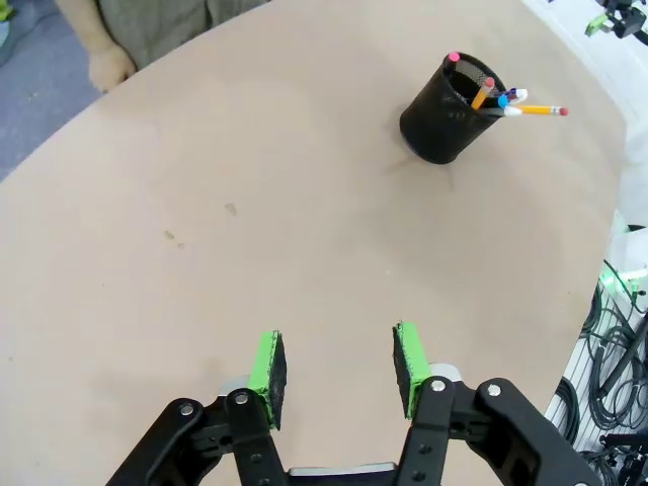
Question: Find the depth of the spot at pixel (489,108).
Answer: 29.5 cm

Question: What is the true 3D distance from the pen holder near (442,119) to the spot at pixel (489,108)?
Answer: 4.7 cm

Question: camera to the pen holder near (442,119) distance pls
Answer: 32.2 cm

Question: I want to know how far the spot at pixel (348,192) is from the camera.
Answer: 34.7 cm

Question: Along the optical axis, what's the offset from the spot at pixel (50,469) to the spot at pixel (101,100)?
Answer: 9.6 cm

